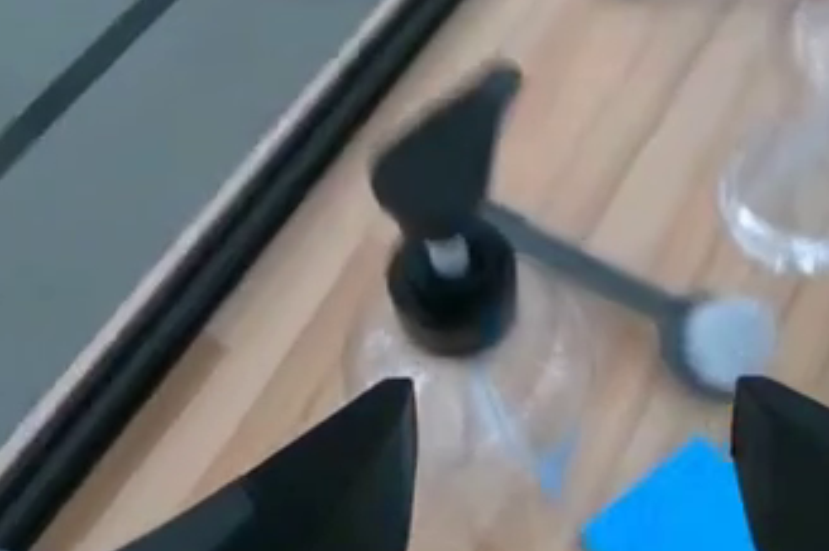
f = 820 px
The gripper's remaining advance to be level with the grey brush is 20 cm.
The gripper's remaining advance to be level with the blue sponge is 16 cm.
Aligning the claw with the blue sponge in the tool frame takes 5 cm right and 14 cm down.
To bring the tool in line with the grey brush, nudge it right.
